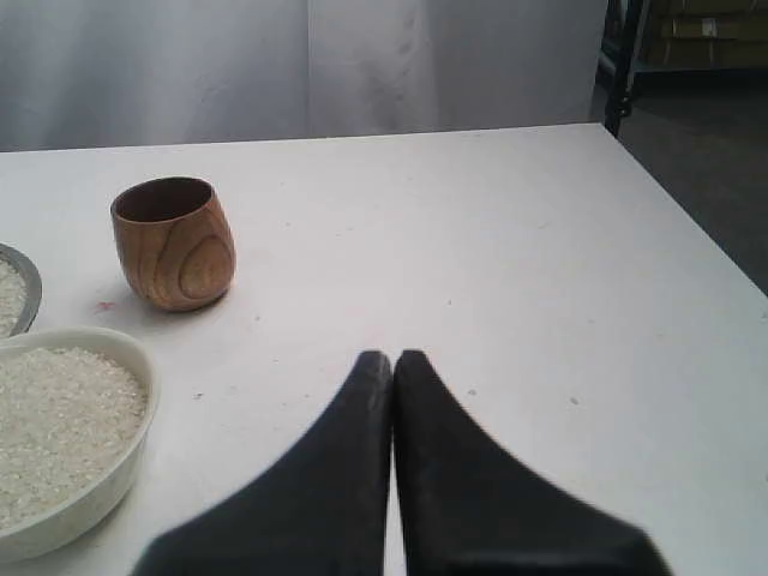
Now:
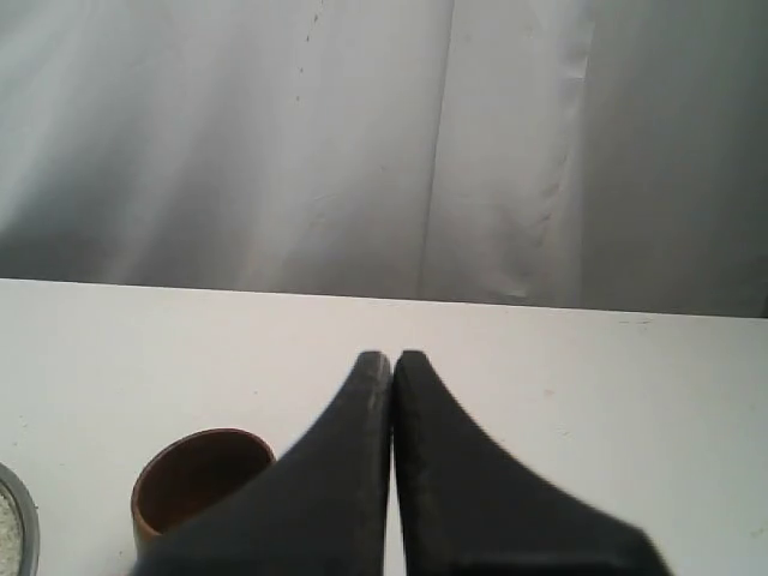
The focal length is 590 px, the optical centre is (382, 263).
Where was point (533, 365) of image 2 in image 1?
[399, 164]
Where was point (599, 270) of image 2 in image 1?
[454, 118]
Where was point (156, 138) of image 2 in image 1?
[43, 26]
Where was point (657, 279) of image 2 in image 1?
[499, 122]
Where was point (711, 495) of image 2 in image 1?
[519, 212]
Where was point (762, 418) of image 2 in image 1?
[557, 173]
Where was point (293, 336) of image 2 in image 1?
[204, 167]
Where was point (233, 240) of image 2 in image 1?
[131, 122]
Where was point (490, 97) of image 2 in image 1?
out of view
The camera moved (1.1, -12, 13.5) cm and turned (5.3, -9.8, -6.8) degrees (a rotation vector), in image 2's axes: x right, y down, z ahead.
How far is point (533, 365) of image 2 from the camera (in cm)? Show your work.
Match in image 1: (399, 164)
Lens distortion: small
Without the rotation = (399, 164) rotated by (-5.3, 9.8, 6.8) degrees = (509, 227)
Shift in y = 227 - 365 = -138 px
Pixels from centre = 227 - 263 = -36 px
Depth = (focal length * move down - pixels from centre * move ahead) / shift = (590 * (-12) - (-36) * 13.5) / (-138) = (-7080 - (-486)) / (-138) = -6594 / (-138) = 47.8 cm
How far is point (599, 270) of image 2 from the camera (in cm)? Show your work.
Match in image 1: (454, 118)
Lens distortion: small
Without the rotation = (454, 118) rotated by (-5.3, 9.8, 6.8) degrees = (571, 186)
Shift in y = 186 - 270 = -84 px
Pixels from centre = 186 - 263 = -77 px
Depth = (focal length * move down - pixels from centre * move ahead) / shift = (590 * (-12) - (-77) * 13.5) / (-84) = (-7080 - (-1039.5)) / (-84) = -6040.5 / (-84) = 71.9 cm
